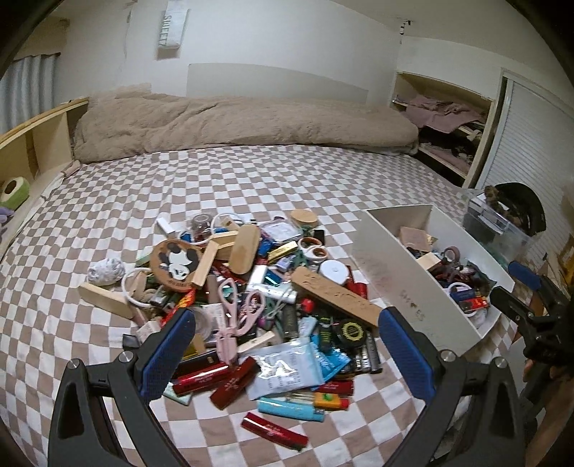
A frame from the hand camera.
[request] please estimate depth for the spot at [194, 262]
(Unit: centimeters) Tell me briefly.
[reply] The distance between the lens and the spot at [194, 262] is 33.5 centimeters.
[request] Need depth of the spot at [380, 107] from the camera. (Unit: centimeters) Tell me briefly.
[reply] Relative to the camera, the spot at [380, 107] sits at a depth of 116.7 centimeters.
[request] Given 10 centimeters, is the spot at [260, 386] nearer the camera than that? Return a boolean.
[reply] false
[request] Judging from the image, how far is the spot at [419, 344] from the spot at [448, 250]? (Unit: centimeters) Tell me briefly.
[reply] The real-world distance between the spot at [419, 344] and the spot at [448, 250] is approximately 49.8 centimeters.
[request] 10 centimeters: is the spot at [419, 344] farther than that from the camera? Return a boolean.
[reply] false
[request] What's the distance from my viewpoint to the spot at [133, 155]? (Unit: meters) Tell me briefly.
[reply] Along the camera's viewing axis, the spot at [133, 155] is 0.715 meters out.
